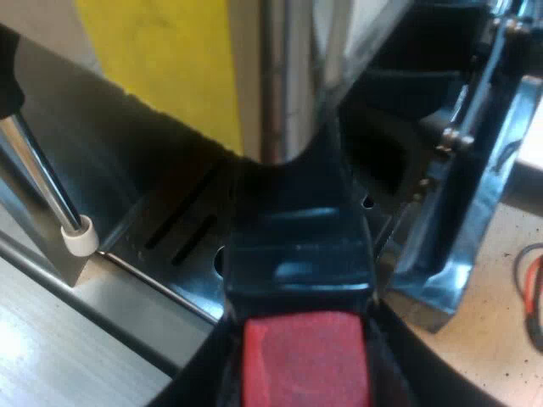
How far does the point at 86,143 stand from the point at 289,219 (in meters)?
0.136

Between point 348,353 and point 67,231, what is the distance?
162mm

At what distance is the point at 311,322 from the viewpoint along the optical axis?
0.083 metres

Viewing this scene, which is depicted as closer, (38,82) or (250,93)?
(250,93)

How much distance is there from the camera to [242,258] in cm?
8.5

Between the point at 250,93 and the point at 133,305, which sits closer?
the point at 250,93

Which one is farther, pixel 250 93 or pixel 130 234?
pixel 130 234

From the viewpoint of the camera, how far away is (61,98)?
17.2cm

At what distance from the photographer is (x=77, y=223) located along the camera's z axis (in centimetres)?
21.0

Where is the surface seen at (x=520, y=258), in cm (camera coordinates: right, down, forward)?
(14.8, 2.5, 31.6)

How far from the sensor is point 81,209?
21.7cm

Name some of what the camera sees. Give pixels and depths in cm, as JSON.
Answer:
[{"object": "espresso machine", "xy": [280, 76], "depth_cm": 6.0}, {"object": "yellow label", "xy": [170, 59], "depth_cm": 6.4}, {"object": "slotted drip tray", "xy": [174, 233], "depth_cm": 25.3}, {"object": "steam wand", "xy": [38, 170], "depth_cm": 17.7}]

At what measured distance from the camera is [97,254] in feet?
0.814

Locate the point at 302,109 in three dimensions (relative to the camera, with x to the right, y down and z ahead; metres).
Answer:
(0.003, -0.014, 0.065)

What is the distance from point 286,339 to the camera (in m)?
0.081

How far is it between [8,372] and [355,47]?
0.222 m

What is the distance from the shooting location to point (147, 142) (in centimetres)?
23.7
